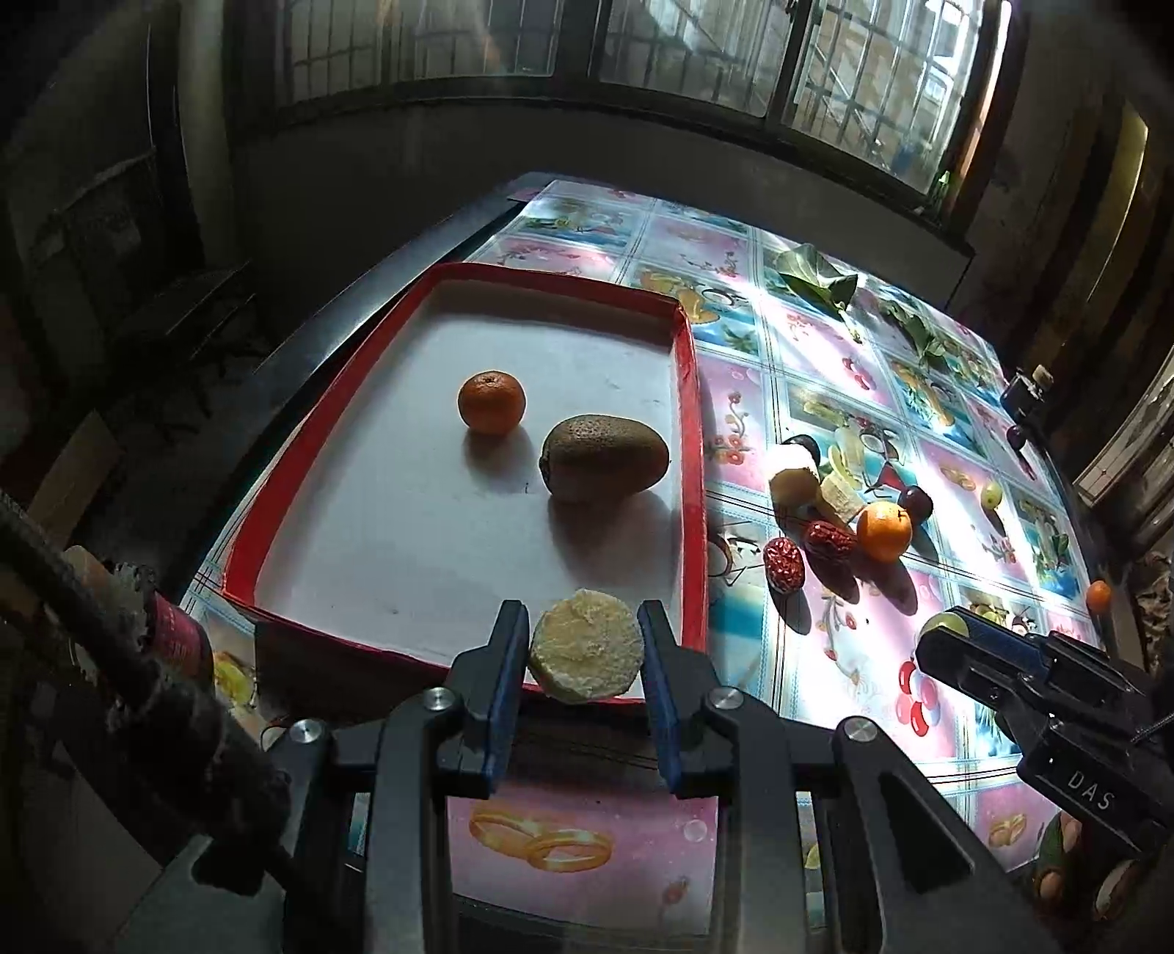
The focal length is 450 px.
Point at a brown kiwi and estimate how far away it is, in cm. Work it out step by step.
Location: (604, 457)
Opposite edges: (539, 459), (669, 459)
Size in the image = 669 - 539 = 130 px
True size ≈ 6.1 cm
Depth = focal length × true size / size in the image = 450 × 6.1 / 130 = 21.1 cm
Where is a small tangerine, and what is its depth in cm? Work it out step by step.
Location: (492, 402)
Opposite edges: (457, 403), (526, 403)
Size in the image = 526 - 457 = 69 px
True size ≈ 3.6 cm
Depth = focal length × true size / size in the image = 450 × 3.6 / 69 = 23.5 cm
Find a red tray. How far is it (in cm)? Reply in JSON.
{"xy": [690, 470], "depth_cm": 22.2}
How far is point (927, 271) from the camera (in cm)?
101.1
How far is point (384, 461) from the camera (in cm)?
22.6
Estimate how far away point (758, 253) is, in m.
0.481
